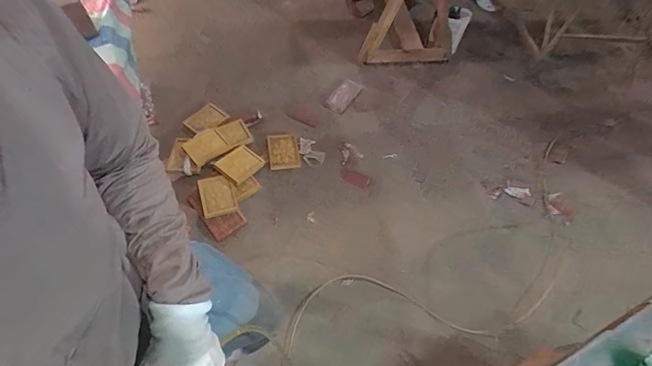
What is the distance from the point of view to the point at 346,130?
67.92 inches

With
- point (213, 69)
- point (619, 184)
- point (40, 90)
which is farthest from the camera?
point (213, 69)

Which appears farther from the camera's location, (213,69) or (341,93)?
(213,69)

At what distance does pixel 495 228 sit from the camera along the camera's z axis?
58.15 inches

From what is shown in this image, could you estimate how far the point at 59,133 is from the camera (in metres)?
0.235

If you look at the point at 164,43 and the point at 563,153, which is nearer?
the point at 563,153

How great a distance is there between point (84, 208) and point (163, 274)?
14.3 centimetres

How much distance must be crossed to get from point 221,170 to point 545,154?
1.455 metres

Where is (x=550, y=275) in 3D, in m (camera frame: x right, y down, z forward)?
(0.843, 0.346, 1.346)

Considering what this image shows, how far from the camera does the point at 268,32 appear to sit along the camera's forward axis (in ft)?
6.539

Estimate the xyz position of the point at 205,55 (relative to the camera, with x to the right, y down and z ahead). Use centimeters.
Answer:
(-67.5, -71.8, 201.1)

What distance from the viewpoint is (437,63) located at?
6.099 feet

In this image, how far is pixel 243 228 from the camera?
1.411 m

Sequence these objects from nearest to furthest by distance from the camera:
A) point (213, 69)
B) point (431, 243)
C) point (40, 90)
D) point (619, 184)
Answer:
point (40, 90) → point (431, 243) → point (619, 184) → point (213, 69)

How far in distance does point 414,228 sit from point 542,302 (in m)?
0.514

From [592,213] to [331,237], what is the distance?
1102 millimetres

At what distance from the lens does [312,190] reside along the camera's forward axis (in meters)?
1.549

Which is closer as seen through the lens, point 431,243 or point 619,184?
point 431,243

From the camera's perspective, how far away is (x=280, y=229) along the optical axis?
1.436 meters

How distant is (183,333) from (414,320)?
1.061 m

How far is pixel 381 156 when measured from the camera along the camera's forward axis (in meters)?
1.661

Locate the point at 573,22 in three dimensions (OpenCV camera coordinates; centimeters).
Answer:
(133.1, -86.3, 193.0)

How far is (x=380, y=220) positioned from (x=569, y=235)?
2.464 ft
